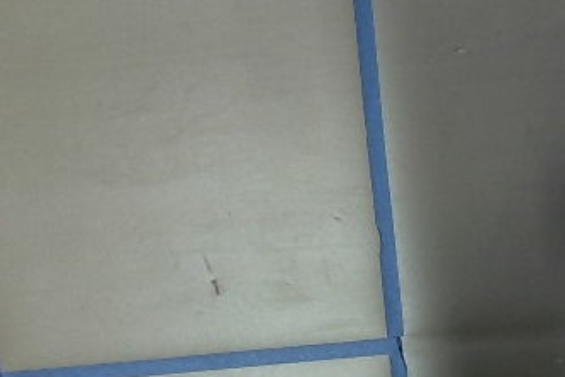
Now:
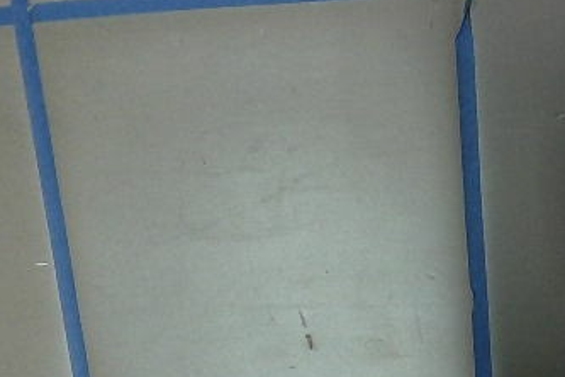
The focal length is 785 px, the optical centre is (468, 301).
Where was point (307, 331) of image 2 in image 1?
[213, 277]
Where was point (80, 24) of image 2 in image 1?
out of view
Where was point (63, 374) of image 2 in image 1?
out of view
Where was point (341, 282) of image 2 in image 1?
[246, 226]
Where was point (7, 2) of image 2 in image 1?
out of view
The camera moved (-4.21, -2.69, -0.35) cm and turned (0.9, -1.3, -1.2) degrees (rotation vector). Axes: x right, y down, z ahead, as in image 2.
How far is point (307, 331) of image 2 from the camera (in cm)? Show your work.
Same point in image 1: (213, 277)
Lens distortion: small
Corrected for the turn = (213, 277) rotated by (-0.9, 1.3, 1.2) degrees = (233, 284)
Parallax in x = 233 - 307 = -74 px
Pixels from centre = 233 - 468 = -235 px
Depth = (focal length * move right - pixels from centre * move ahead) / parallax = (785 * (-4.21) - (-235) * (-0.35)) / (-74) = (-3304.85 - 82.25) / (-74) = -3387.1 / (-74) = 45.8 cm
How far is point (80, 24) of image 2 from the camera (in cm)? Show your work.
Same point in image 1: out of view, so can't triangulate
Depth by eye: about 42.8 cm
